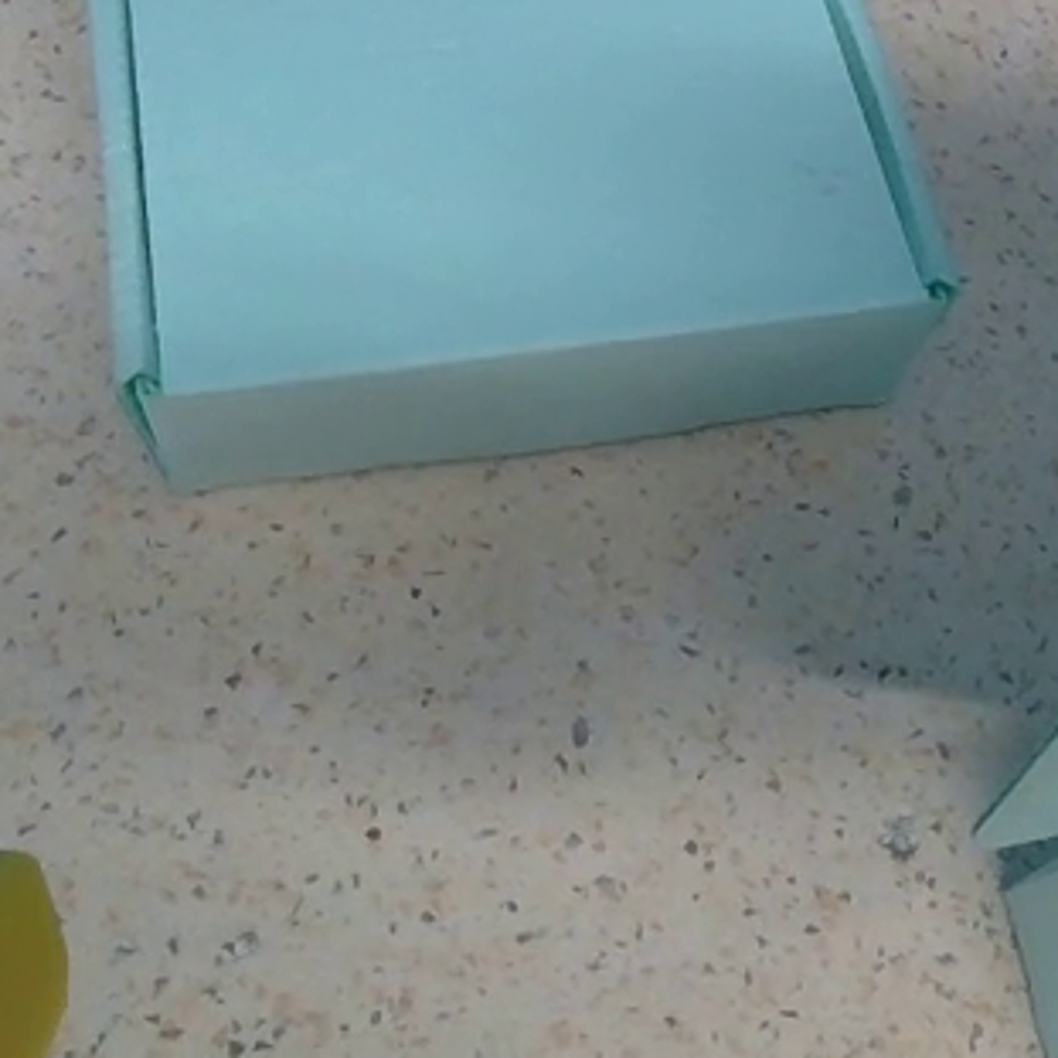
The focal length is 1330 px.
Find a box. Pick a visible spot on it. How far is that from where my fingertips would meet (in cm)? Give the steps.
Where the fingertips would meet: pixel (711, 933), depth ≈ 9.3 cm
Box: pixel (464, 192), depth ≈ 24.6 cm
Ahead = object depth - fingertip depth = 24.6 - 9.3 = 15.3 cm
Right of the fingertips ≈ -4.4 cm
Down from the fingertips ≈ -8.2 cm
Straight-line distance = √(ahead² + right² + down²) = √(15.3² + (-4.4)² + (-8.2)²) = 17.9 cm
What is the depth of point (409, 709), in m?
0.246
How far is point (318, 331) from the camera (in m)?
0.229
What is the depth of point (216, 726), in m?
0.238
